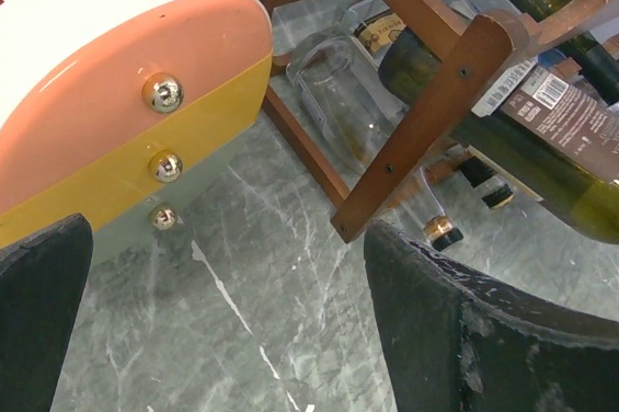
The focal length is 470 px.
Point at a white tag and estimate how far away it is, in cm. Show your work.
Position in the image: (506, 84)
Edges: (477, 114), (528, 59)
Apparent size = √((528 − 477)² + (114 − 59)²) = 75 px
Actual size ≈ 4.5 cm
Depth = focal length × actual size / apparent size = 470 × 4.5 / 75 = 28.2 cm
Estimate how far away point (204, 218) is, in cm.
45.9
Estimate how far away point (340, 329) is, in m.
0.42
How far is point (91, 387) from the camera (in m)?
0.37
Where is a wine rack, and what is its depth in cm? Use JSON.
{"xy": [480, 46], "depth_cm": 26.5}
